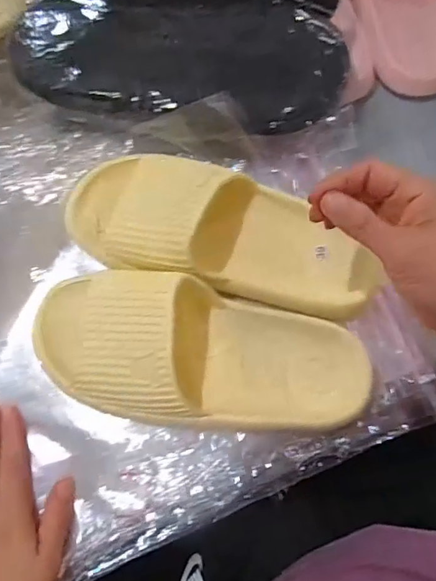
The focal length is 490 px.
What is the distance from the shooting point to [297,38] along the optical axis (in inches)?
16.22

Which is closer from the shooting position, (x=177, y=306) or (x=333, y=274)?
(x=177, y=306)

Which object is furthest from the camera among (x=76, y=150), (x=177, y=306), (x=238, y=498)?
(x=76, y=150)

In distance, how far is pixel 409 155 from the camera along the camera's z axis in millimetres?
450

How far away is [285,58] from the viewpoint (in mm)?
412

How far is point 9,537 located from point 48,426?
0.077 meters

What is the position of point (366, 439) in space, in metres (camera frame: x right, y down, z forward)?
(0.112, 0.112, 0.372)

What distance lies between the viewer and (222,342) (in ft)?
1.225

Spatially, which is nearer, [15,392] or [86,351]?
[86,351]

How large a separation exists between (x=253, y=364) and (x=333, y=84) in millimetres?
257

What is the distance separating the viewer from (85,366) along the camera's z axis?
35.4 cm

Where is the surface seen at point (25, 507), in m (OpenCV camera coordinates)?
(-0.138, 0.156, 0.358)

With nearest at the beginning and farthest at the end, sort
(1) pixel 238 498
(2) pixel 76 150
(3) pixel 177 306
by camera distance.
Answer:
(3) pixel 177 306 < (1) pixel 238 498 < (2) pixel 76 150

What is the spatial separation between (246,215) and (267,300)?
7.3 cm

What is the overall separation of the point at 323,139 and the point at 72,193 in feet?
0.740

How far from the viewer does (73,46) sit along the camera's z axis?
371 millimetres

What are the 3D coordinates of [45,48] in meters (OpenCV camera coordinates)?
(-0.132, -0.185, 0.368)

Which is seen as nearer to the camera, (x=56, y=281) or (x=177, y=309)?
(x=177, y=309)

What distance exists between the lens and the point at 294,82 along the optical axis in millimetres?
419

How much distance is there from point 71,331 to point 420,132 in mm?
366

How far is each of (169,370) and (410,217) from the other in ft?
0.582

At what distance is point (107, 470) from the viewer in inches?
14.41

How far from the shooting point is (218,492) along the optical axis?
0.367 metres
